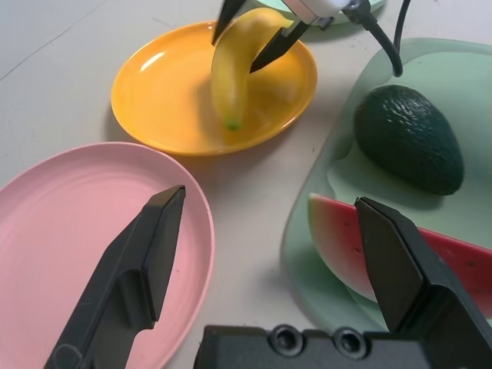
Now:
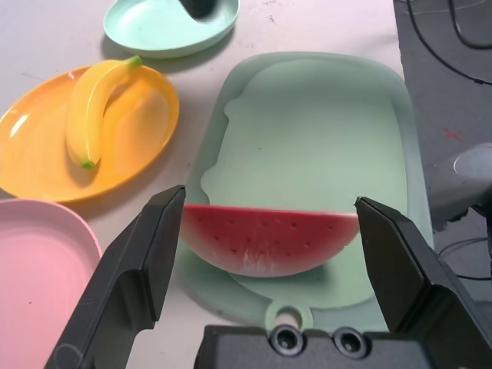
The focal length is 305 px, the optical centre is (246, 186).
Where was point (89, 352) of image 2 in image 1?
on the gripper
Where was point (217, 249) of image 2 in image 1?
[350, 261]
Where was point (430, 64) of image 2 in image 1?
out of view
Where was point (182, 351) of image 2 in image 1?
hidden
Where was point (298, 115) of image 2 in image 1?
[459, 121]
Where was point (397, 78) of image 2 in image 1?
out of view
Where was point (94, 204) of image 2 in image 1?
[204, 166]
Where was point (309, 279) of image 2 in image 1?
hidden
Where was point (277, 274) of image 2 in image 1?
hidden
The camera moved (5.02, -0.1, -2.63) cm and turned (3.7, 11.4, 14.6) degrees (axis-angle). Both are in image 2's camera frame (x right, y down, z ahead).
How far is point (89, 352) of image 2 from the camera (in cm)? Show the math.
In image 1: it moves with the camera, so can't triangulate
Estimated depth: about 6.0 cm
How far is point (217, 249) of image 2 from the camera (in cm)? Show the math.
In image 1: (350, 261)
Lens distortion: small
With the camera's turn undone = (350, 261) rotated by (-3.7, -11.4, -14.6) degrees = (305, 257)
Disparity in x = 305 - 217 = 88 px
Pixels from centre = 305 - 246 = 59 px
Depth = (focal length * move right - pixels from centre * move ahead) / disparity = (305 * 5.02 - 59 * (-2.63)) / 88 = (1531.1 - (-155.17)) / 88 = 1686.27 / 88 = 19.2 cm
